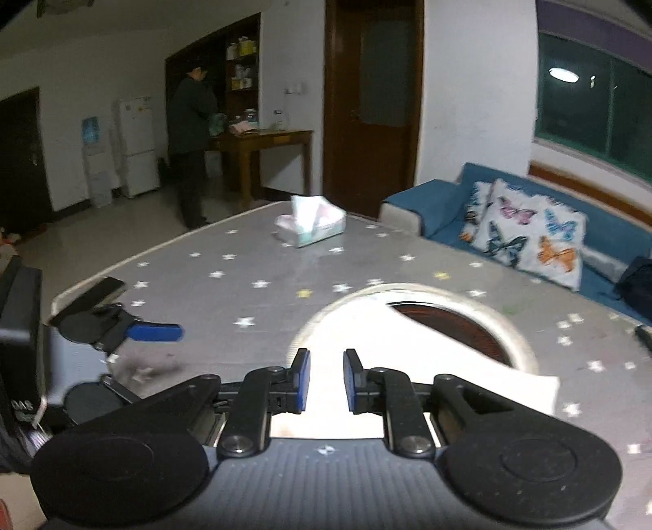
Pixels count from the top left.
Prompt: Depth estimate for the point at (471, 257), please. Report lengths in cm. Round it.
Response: about 59 cm

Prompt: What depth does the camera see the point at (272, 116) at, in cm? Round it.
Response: about 256 cm

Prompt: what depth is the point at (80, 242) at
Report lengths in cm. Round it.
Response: about 224 cm

